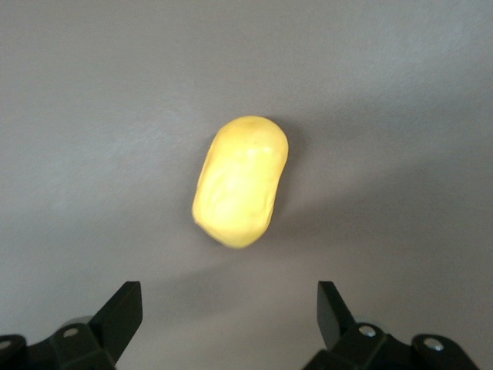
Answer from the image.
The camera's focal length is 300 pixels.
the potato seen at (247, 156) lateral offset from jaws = 0.009 metres right
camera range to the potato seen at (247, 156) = 0.203 metres
